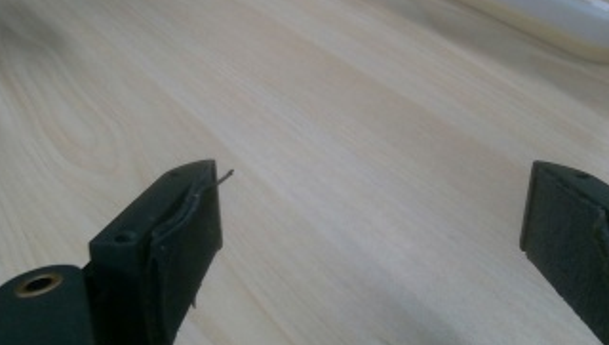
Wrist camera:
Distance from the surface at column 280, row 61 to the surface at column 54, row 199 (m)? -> 0.13 m
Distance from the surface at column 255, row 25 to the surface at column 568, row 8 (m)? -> 0.17 m
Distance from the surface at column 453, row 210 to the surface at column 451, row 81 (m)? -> 0.08 m
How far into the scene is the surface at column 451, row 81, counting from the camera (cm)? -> 21 cm
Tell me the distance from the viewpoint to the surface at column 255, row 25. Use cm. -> 26 cm
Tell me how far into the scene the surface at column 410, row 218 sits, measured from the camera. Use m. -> 0.17 m
